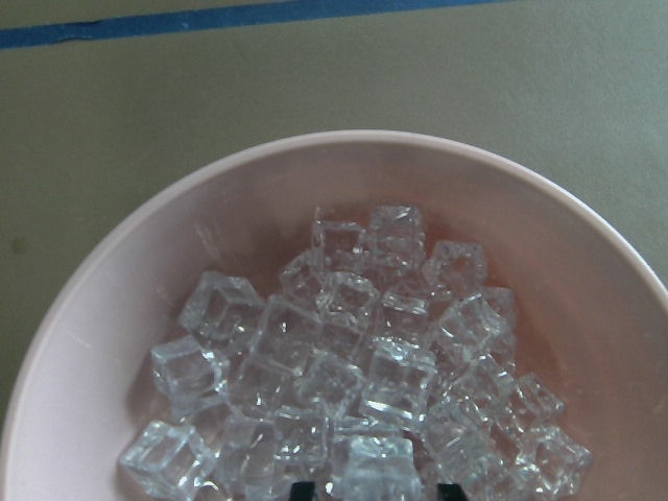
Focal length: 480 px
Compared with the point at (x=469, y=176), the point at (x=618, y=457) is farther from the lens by 0.03m.
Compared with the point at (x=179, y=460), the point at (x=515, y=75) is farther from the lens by 0.06m.
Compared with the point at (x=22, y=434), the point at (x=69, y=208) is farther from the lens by 0.10m.
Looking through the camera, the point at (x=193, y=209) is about 0.15m away.
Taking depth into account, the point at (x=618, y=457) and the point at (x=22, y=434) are 0.20m apart.
